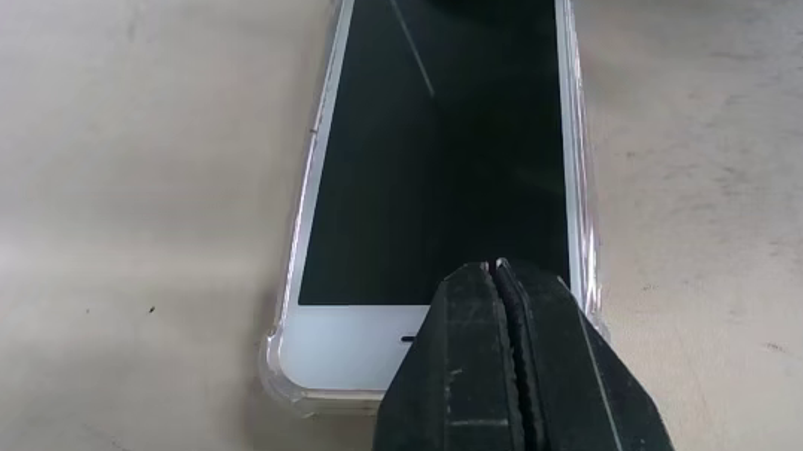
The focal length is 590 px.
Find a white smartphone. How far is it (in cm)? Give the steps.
Location: (498, 197)
Edges: (304, 179), (579, 156)
Span in pixels = sqrt((579 - 304)**2 + (179 - 156)**2) = 276 px
True span ~ 5.7 cm
Distance from the camera = focal length * true span / span in pixels = 590 * 5.7 / 276 = 12.2 cm
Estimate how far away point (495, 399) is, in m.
0.063
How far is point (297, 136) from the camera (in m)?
0.135
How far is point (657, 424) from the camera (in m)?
0.061
